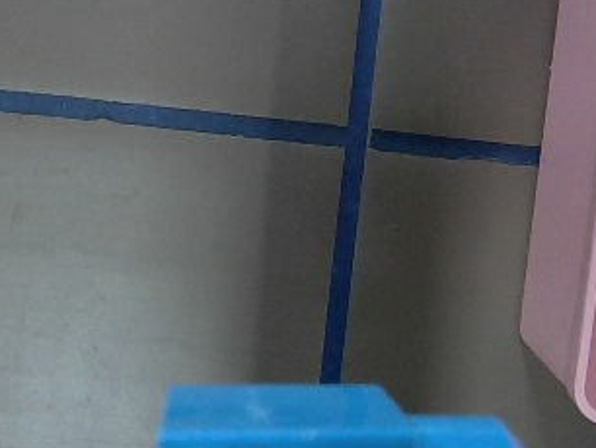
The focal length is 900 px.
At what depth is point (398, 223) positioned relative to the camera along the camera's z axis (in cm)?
44.1

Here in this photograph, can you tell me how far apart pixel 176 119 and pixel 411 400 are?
7.10 inches

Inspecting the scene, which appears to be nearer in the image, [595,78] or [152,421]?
[595,78]

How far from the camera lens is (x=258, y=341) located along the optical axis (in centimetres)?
44.2

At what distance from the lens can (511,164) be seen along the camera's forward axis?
17.40 inches

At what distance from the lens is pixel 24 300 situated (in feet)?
1.425

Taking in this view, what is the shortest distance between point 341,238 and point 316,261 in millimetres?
17

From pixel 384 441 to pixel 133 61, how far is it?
0.330m

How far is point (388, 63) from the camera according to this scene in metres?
0.435

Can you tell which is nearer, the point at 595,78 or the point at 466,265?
the point at 595,78

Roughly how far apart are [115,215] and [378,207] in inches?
5.02

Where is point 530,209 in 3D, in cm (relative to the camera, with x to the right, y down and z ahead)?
(11.4, -0.7, 44.4)

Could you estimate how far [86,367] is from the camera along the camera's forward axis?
43.9cm

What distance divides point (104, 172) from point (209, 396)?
0.297 m

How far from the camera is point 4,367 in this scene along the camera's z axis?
43.7 centimetres

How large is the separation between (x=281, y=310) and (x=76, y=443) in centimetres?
12.1

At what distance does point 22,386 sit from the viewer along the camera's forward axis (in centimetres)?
43.8

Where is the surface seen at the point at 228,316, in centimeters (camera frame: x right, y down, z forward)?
(-3.4, 4.5, 44.0)

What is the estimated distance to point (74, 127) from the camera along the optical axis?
0.430m

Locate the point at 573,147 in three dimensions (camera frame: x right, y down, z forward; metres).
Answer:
(0.116, -0.032, 0.383)
